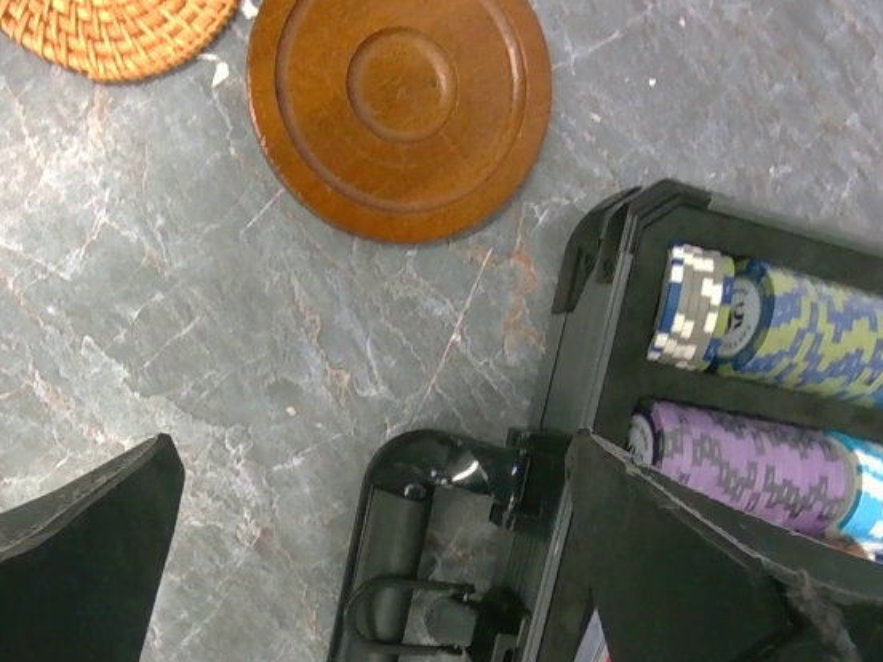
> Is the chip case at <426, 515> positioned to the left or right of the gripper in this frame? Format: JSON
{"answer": "right"}
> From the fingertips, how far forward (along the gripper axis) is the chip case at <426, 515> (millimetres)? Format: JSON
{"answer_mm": 37}
